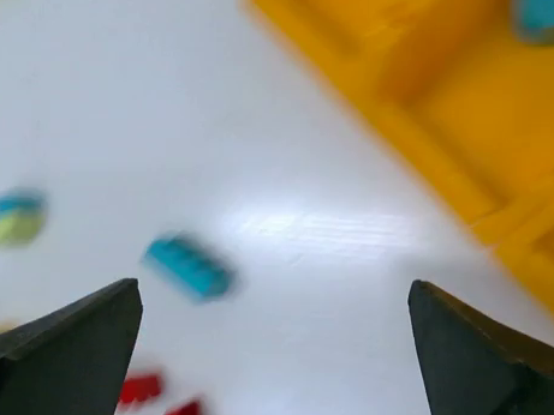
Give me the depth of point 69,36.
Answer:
47.3 centimetres
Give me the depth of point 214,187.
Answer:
38.9 centimetres
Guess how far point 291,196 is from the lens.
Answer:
35.7 centimetres
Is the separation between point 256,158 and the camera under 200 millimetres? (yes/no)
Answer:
no
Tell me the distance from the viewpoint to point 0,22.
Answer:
52.1 centimetres
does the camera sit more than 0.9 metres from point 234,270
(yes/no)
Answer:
no
